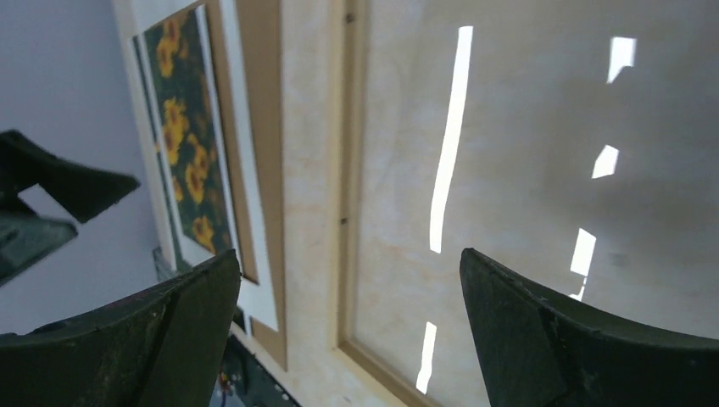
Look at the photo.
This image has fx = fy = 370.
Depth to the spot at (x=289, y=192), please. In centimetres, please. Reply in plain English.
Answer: The spot at (x=289, y=192) lies at roughly 33.1 cm from the camera.
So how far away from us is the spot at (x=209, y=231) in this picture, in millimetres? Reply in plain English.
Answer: The distance from the camera to the spot at (x=209, y=231) is 492 mm.
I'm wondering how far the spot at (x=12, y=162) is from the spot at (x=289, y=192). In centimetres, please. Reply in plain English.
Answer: The spot at (x=289, y=192) and the spot at (x=12, y=162) sit about 24.7 cm from each other.
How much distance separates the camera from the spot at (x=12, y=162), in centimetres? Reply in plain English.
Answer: The distance between the lens and the spot at (x=12, y=162) is 32.2 cm.
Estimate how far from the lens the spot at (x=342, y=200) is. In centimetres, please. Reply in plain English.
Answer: The estimated depth of the spot at (x=342, y=200) from the camera is 27.8 cm.
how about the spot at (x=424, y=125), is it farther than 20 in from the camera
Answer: No
